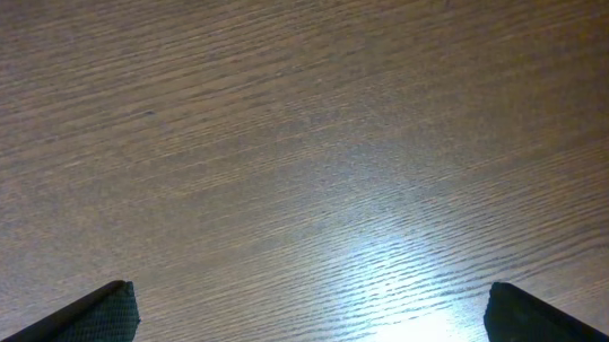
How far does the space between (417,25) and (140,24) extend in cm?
15.0

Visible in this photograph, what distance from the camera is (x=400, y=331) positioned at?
258mm

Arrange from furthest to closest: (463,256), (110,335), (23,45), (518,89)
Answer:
(463,256)
(518,89)
(23,45)
(110,335)

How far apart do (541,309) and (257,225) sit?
0.550ft

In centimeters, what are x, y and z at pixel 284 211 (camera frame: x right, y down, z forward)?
(-1.2, 2.5, 22.4)

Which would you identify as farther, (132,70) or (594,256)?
(594,256)

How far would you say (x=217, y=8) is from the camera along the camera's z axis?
191mm

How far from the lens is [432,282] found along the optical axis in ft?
0.82

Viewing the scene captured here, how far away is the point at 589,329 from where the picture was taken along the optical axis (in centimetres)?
6.7

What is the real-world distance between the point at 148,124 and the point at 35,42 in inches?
2.60

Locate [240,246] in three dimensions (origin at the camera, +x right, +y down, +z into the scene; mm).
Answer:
(-39, 46, 225)

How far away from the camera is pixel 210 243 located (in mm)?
222

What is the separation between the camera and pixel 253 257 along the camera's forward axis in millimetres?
228

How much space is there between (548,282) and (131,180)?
0.29 m

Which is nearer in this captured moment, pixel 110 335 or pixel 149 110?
pixel 110 335

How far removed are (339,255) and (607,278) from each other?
21.1cm

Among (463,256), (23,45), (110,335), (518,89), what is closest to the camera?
(110,335)

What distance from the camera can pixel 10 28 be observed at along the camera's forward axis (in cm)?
18.0

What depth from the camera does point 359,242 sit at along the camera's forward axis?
236 mm

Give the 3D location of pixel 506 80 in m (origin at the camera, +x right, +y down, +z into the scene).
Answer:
(0.124, -0.056, 0.222)

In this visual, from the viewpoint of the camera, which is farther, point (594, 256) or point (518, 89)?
point (594, 256)

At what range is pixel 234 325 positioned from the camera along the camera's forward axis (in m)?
0.24

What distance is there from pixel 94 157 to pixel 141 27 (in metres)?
0.07
